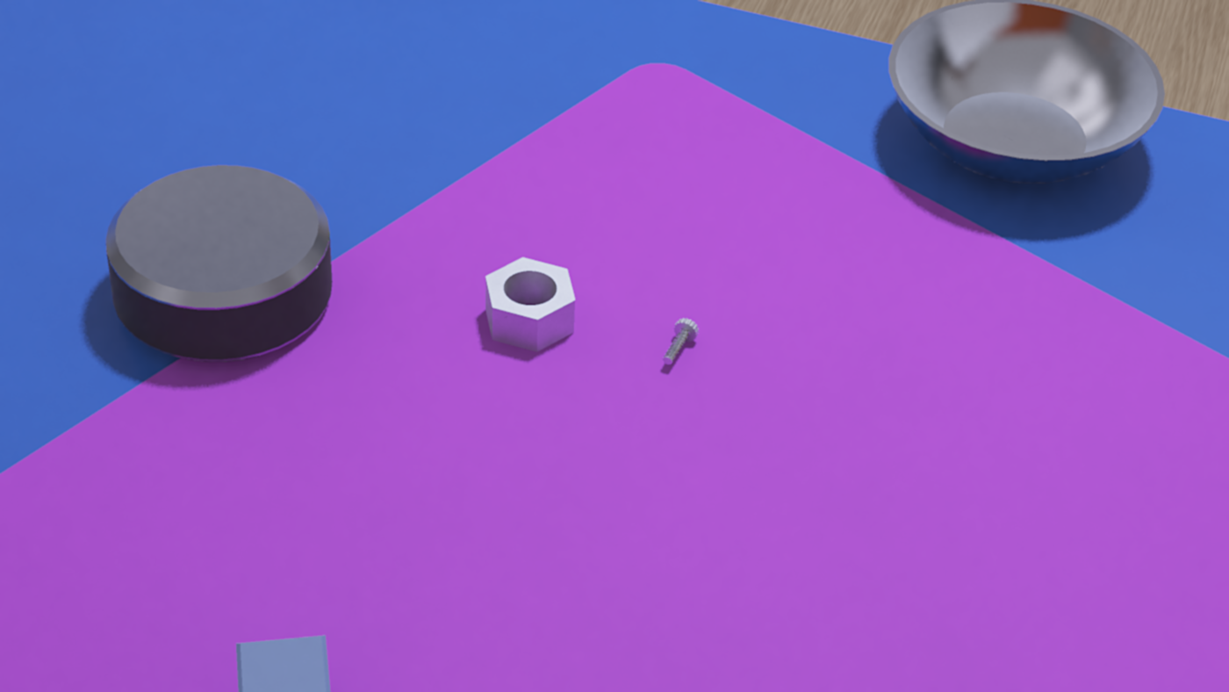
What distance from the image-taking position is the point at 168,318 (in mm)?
889

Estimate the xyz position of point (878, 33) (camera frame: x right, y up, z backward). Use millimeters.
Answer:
(265, 314, -2392)

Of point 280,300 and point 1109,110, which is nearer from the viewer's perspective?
point 280,300

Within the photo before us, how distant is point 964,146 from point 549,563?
26.6 cm

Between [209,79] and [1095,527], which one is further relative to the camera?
[209,79]

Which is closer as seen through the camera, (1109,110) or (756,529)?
(756,529)

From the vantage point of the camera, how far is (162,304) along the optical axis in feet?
2.90

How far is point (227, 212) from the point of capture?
917 millimetres

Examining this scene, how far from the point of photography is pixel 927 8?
243.0 centimetres

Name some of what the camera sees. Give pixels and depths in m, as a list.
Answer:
- nut (529, 290): 0.933 m
- bolt (683, 335): 0.918 m

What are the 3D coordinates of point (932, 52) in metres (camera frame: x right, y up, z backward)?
(0.139, 0.128, -1.041)

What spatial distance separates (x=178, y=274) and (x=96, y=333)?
1.98 inches

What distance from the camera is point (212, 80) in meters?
1.04

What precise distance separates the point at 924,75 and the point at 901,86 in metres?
0.03

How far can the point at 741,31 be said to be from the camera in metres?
1.08

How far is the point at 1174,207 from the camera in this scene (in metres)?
1.00

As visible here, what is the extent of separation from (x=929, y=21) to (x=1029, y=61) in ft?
0.17

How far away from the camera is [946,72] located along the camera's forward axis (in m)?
1.04
